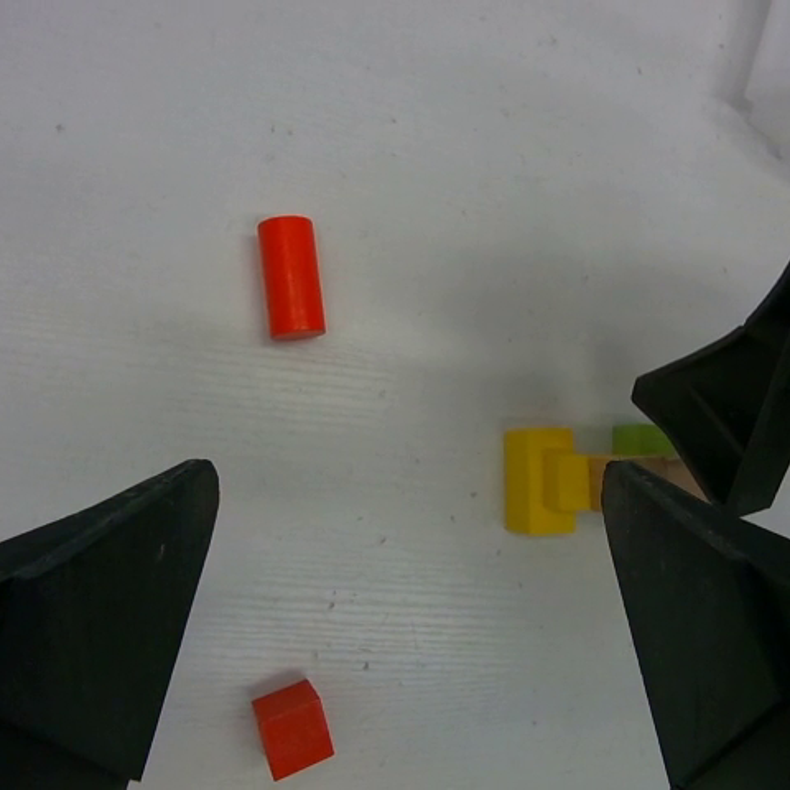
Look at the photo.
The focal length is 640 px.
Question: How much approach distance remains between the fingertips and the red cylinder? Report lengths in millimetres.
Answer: 139

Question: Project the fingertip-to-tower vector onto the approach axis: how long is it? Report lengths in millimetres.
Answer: 92

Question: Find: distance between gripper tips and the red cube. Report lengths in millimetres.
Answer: 156

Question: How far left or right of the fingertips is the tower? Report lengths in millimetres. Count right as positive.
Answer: +57

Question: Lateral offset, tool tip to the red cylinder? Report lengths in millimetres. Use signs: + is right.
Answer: -53

